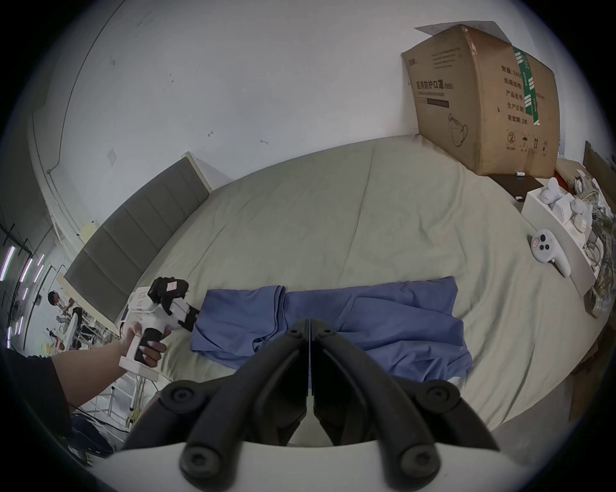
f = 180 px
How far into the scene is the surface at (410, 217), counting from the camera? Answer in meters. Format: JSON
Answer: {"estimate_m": 0.358}
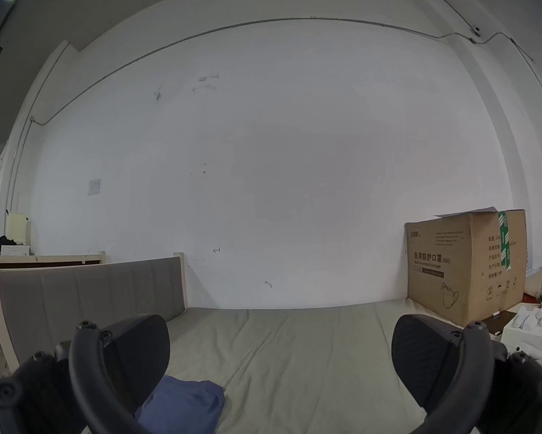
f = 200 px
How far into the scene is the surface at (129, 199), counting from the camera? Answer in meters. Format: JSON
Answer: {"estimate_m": 1.448}
